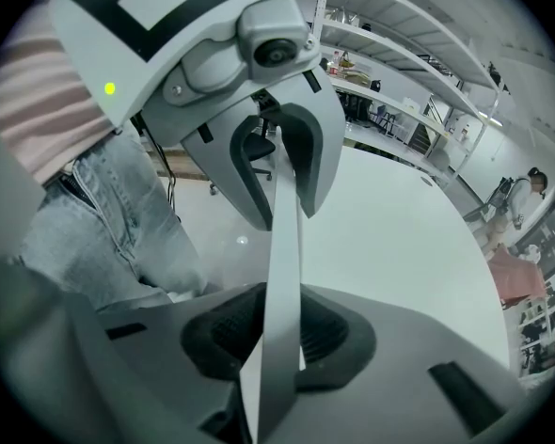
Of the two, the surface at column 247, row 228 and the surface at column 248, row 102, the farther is the surface at column 247, row 228.
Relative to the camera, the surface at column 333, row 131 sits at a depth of 9 cm.
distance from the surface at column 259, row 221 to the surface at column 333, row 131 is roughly 10 cm
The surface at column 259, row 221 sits 12 cm from the camera.
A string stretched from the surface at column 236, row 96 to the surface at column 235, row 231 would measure 110 cm.
